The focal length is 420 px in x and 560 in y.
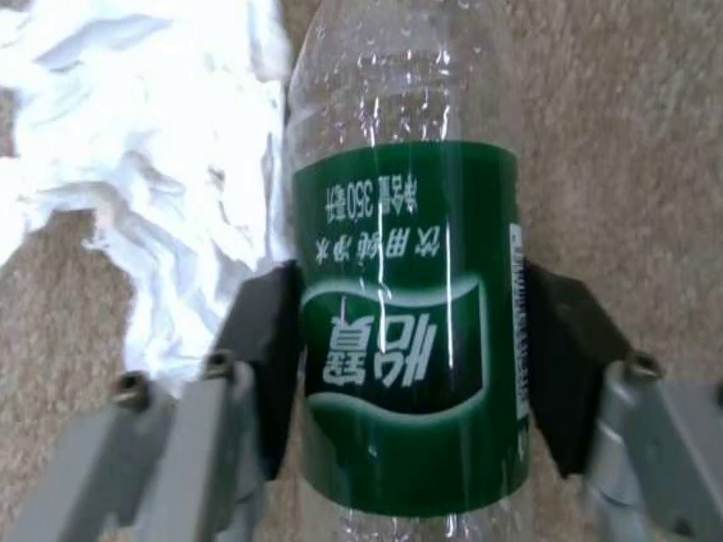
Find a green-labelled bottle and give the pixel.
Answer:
(405,313)

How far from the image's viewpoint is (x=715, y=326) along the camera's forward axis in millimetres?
123

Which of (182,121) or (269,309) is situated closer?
(269,309)

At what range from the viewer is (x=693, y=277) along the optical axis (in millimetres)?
123

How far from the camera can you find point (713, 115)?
0.124m

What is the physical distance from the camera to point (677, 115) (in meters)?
0.124

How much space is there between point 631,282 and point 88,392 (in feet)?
0.604

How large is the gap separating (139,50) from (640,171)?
0.546ft

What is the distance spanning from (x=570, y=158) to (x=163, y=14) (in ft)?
0.460

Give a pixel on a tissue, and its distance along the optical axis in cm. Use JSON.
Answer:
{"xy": [146, 177], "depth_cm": 14.5}

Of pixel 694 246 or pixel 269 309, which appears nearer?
pixel 269 309

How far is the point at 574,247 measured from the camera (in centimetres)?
13.2

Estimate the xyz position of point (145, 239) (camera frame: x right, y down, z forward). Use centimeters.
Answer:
(-7.4, -0.8, 14.3)

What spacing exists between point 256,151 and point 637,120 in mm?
121

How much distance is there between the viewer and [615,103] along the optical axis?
0.414 feet

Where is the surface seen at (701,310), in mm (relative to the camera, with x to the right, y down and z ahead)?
(104, 9, 123)

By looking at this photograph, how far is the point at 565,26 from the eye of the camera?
0.128 meters

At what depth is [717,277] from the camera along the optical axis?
12.2 cm
